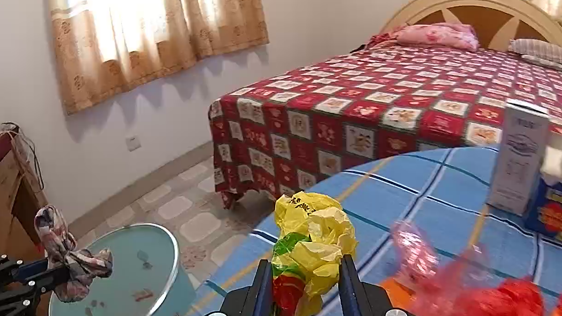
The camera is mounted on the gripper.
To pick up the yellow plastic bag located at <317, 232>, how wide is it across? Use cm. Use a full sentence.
The yellow plastic bag located at <317, 232> is approximately 2.8 centimeters in width.

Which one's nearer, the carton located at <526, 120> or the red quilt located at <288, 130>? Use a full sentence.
The carton located at <526, 120> and the red quilt located at <288, 130> differ in depth, and the closer of them is the carton.

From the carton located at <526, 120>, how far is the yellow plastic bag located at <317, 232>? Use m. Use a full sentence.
In the real scene, the carton located at <526, 120> and the yellow plastic bag located at <317, 232> are separated by 0.265 meters, point to point.

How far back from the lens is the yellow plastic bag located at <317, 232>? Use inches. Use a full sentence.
The distance from the camera to the yellow plastic bag located at <317, 232> is 4.8 inches.

